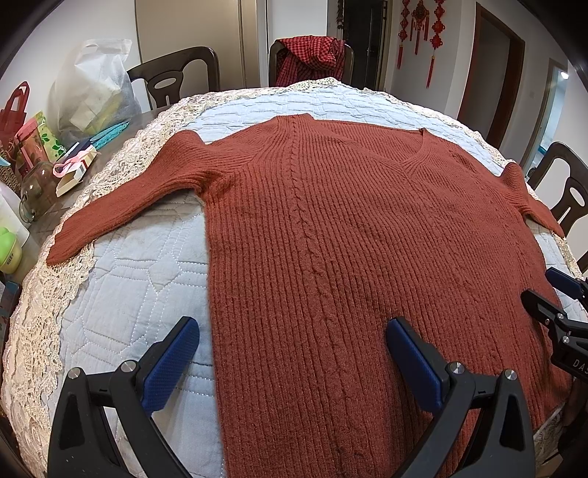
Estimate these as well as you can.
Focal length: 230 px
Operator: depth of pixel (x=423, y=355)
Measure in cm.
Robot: 7.2 cm
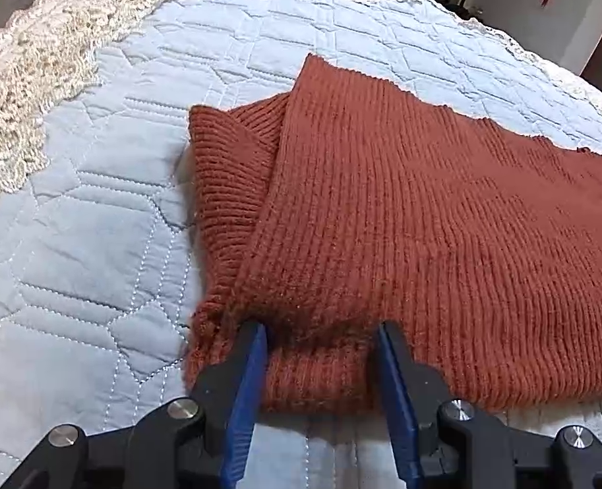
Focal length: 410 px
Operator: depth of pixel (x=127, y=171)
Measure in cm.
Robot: 16.7 cm
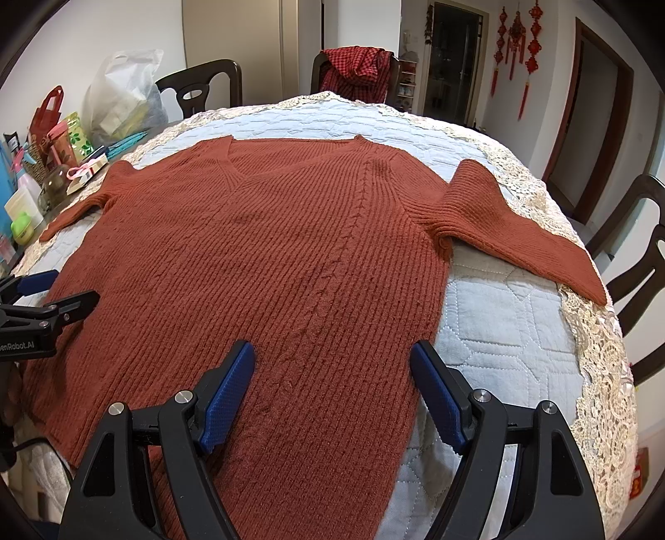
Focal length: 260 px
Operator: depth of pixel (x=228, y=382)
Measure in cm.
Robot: 8.2 cm
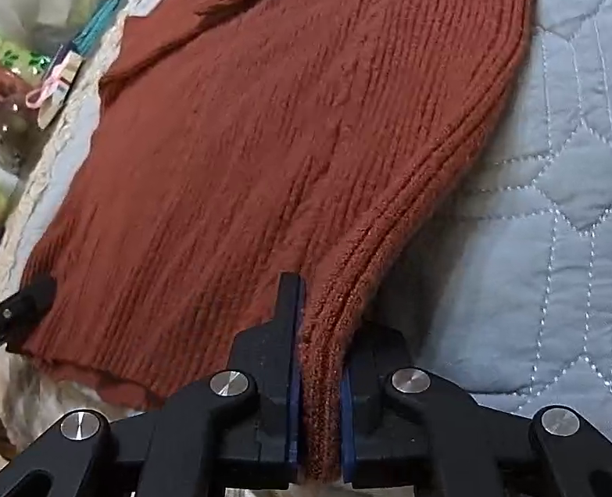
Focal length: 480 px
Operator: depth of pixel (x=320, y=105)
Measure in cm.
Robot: 16.3 cm
